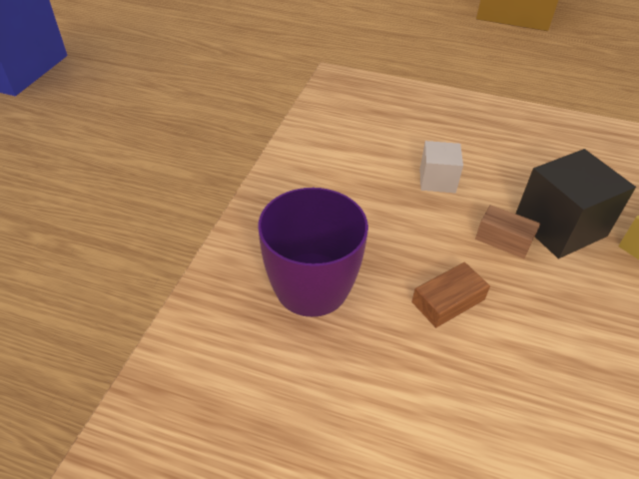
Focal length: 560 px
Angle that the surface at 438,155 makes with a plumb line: 90 deg
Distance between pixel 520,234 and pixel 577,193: 5.5 cm
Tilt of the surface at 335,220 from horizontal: 85 deg
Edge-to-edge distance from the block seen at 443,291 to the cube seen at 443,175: 10.6 cm
